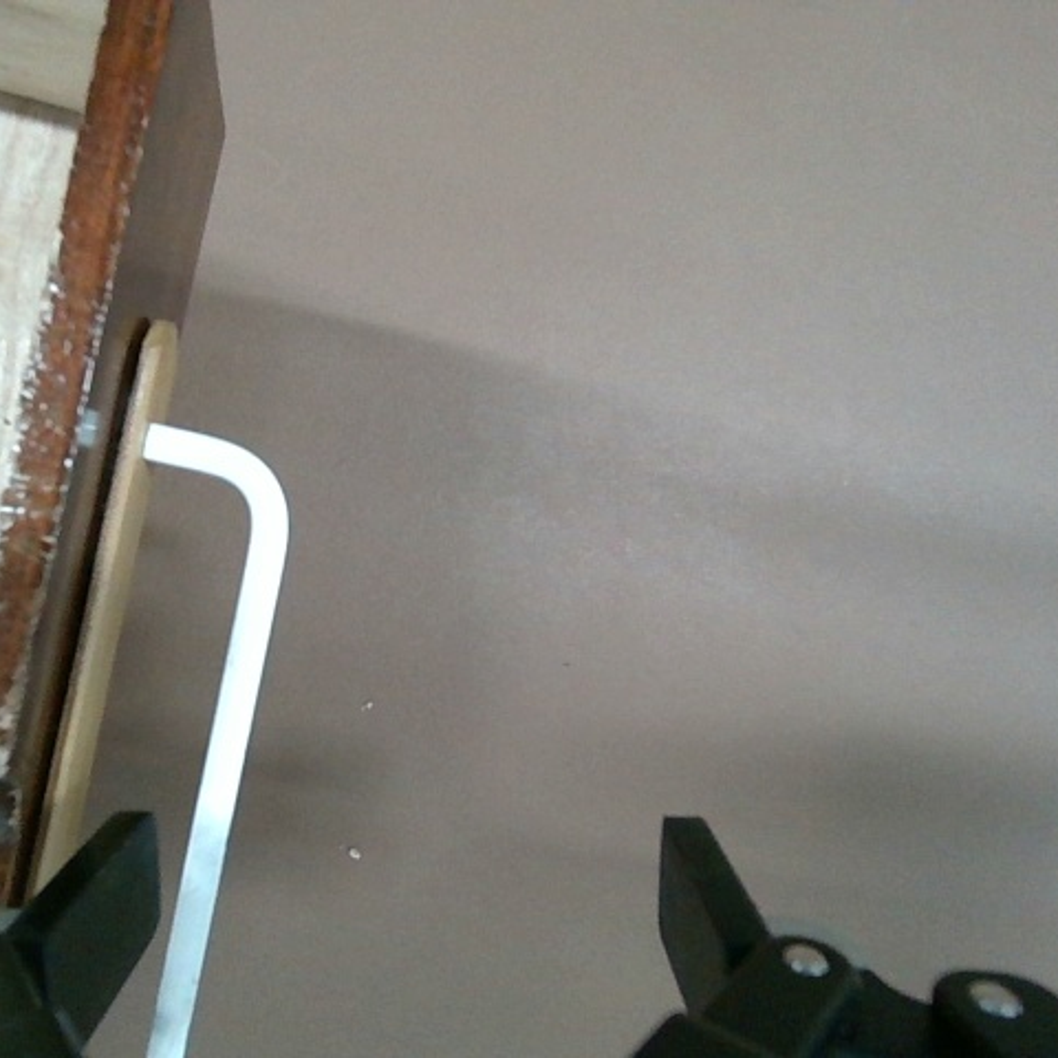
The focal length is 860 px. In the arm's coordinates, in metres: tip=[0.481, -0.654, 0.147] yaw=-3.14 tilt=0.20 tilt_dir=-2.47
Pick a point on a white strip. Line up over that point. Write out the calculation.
White strip: at (170, 446)
Going straight down, the gripper lands at: (372, 721)
Gap right in the image ≈ -0.043 m
Gap up in the image ≈ 0.079 m
Image right, in the arm's axes = (cos(yaw), sin(yaw)) = (cos(-3.14), sin(-3.14)) = (-1.000, -0.002)
Image up, in the arm's axes = (-sin(yaw), cos(yaw)) = (0.002, -1.000)
Move = gap right × image right + gap up × image up = -0.043 × (-1.000, -0.002) + 0.079 × (0.002, -1.000) = (0.043, -0.079) m
New position = tip + move = (0.481, -0.654) + (0.043, -0.079) = (0.524, -0.733) m
Length of the move = √(0.043² + (-0.079)²) = 0.090 m
Lined up already (within 0.02 m)? 0.090 ≥ 0.02, so no
